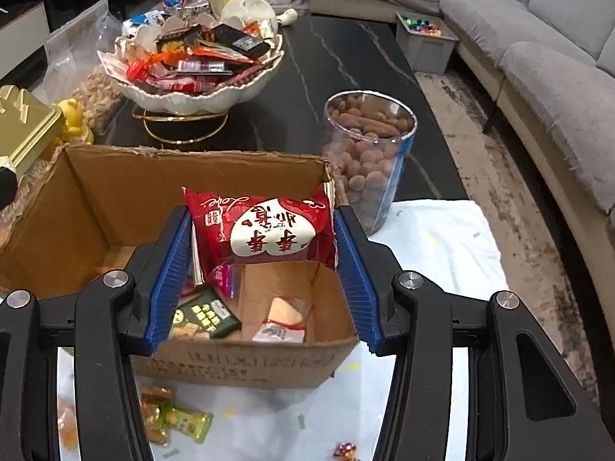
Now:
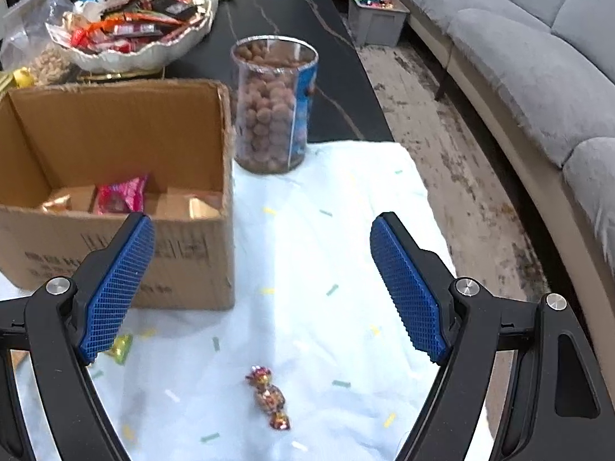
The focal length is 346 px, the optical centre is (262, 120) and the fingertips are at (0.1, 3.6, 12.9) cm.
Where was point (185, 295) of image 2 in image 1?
[280, 382]
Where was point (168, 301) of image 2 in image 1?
[257, 385]
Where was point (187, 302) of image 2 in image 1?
[278, 385]
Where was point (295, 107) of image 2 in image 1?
[390, 175]
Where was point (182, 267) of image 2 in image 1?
[295, 370]
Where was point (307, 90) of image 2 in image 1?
[404, 158]
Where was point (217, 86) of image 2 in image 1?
[325, 163]
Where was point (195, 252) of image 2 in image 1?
[316, 363]
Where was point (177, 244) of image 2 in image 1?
[301, 358]
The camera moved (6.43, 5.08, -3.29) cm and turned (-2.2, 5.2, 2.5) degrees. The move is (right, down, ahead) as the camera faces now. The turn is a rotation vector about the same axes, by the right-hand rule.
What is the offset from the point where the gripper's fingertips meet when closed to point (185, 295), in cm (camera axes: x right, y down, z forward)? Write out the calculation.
In image 1: (280, 382)
Lens distortion: too large to triangulate
Depth by eye: about 24.7 cm
Right of the camera: about -6.2 cm
Down from the camera: about 14.0 cm
Offset = (right, down, depth) - fingertips = (-6.2, 14.0, 24.7) - (0.1, 3.6, 12.9) = (-6.3, 10.4, 11.8) cm
Between the fingers? no
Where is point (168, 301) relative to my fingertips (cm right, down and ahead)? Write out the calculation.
In image 1: (257, 385)
Lens distortion: too large to triangulate
Depth by eye: about 25.8 cm
Right of the camera: about -8.1 cm
Down from the camera: about 15.4 cm
Offset = (right, down, depth) - fingertips = (-8.1, 15.4, 25.8) - (0.1, 3.6, 12.9) = (-8.2, 11.8, 12.9) cm
Between the fingers? no
